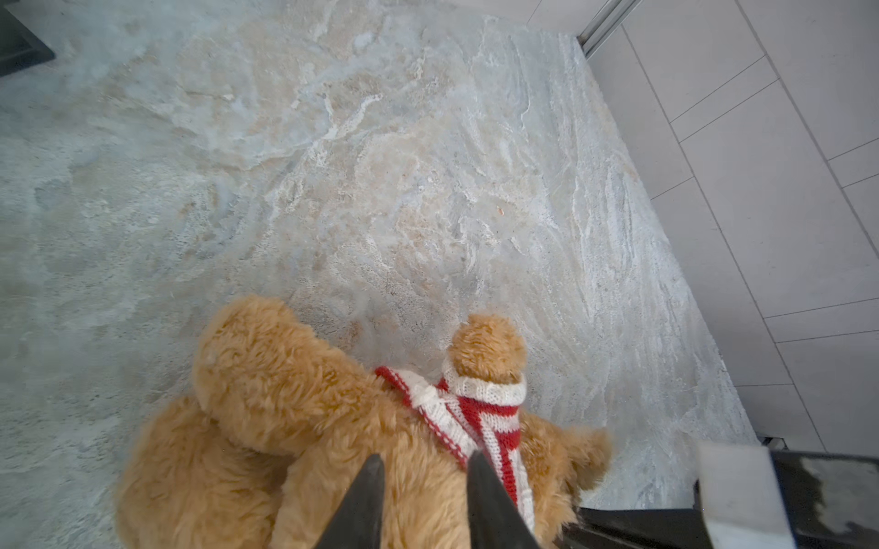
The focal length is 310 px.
gap fingertips the bear located at 285,389: 88 millimetres
Euclidean distance to the sweater located at 480,417 from fingertips: 72 millimetres
